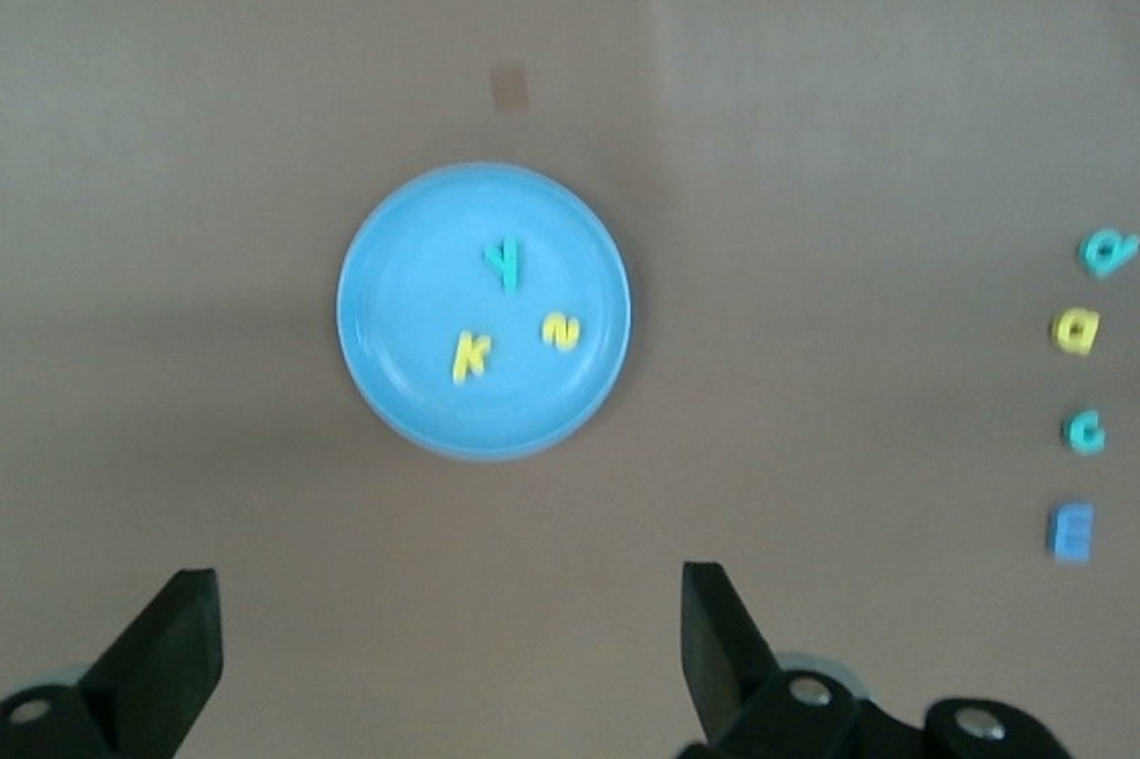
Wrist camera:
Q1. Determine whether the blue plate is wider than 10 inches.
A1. No

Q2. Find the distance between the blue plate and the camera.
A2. ~21.7 inches

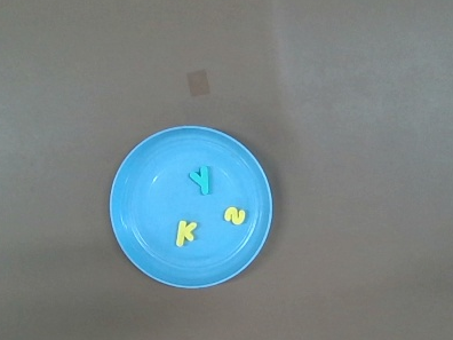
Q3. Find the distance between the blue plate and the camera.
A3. ~22.1 inches

